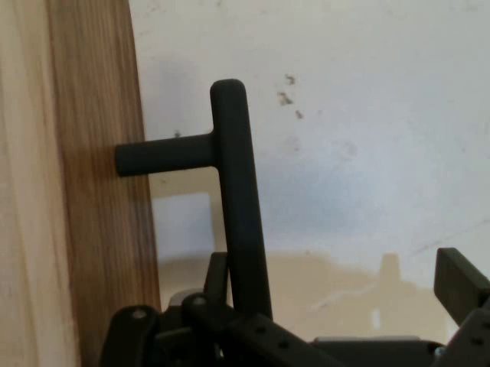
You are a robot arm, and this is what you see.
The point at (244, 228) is 3.1 inches above the table.
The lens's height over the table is 9.9 inches.
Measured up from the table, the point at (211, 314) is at 4.9 inches.
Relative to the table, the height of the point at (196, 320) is 4.9 inches.
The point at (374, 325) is 0.0 inches above the table.
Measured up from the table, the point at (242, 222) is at 3.1 inches.
